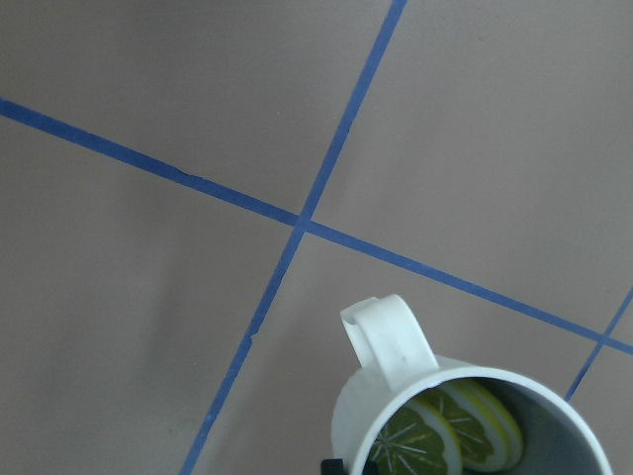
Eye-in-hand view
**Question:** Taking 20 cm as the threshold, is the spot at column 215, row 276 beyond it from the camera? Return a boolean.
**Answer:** True

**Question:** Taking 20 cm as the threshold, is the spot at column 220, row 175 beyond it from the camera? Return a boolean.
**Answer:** True

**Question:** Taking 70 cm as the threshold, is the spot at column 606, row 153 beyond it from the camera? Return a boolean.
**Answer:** False

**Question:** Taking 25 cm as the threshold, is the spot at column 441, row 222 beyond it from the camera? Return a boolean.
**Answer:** True

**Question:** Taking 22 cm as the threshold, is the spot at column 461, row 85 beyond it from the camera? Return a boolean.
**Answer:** True

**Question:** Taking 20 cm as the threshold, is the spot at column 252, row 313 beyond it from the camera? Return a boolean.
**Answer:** True

